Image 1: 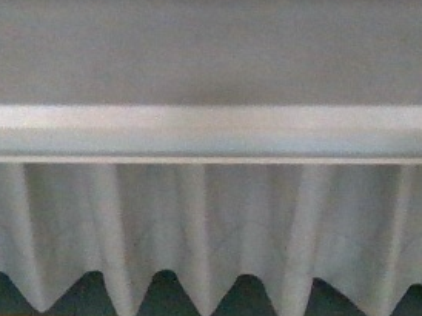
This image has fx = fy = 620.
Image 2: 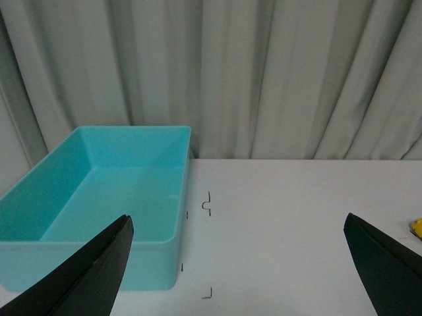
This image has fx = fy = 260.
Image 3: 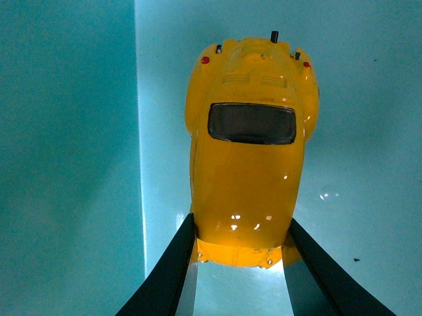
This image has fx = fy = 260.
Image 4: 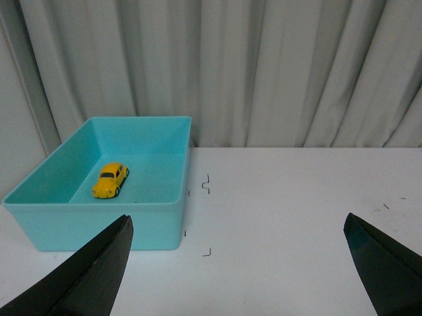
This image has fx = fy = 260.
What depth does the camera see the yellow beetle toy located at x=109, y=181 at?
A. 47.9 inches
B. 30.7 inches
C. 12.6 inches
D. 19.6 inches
D. 19.6 inches
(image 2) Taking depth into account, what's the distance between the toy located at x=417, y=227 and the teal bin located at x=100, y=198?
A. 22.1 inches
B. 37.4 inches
A. 22.1 inches
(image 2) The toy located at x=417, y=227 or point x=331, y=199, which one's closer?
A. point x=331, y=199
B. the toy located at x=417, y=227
B. the toy located at x=417, y=227
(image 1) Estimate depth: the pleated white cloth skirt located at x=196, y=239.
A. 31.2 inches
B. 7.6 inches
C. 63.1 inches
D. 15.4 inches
A. 31.2 inches
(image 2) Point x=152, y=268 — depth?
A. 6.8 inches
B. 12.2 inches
B. 12.2 inches
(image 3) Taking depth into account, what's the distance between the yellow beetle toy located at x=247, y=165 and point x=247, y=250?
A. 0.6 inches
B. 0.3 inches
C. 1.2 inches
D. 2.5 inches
C. 1.2 inches
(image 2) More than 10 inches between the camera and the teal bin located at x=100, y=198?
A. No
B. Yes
B. Yes
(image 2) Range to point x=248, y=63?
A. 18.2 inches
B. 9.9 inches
A. 18.2 inches
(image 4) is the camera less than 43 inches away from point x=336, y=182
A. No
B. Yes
B. Yes
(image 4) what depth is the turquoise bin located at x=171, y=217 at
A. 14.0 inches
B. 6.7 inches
A. 14.0 inches
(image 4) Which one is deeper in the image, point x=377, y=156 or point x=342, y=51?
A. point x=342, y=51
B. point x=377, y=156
B. point x=377, y=156
